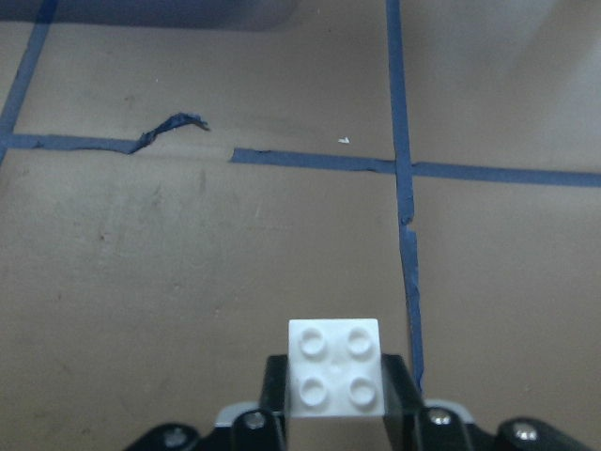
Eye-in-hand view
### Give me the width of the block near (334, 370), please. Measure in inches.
1.2

